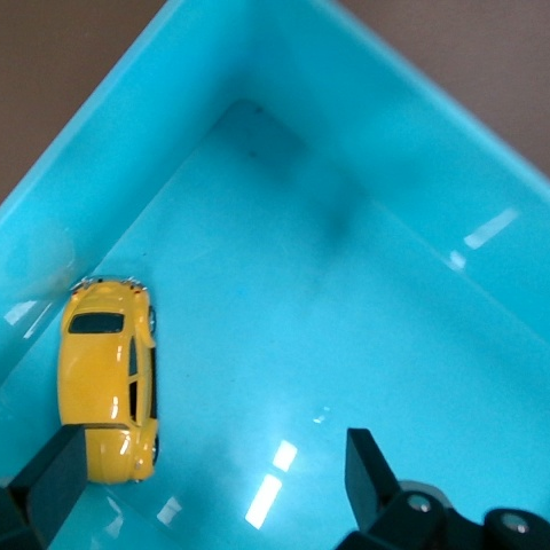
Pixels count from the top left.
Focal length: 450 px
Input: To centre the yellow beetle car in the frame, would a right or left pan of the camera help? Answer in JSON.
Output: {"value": "left"}
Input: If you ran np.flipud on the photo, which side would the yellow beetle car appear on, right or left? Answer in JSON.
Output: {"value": "left"}
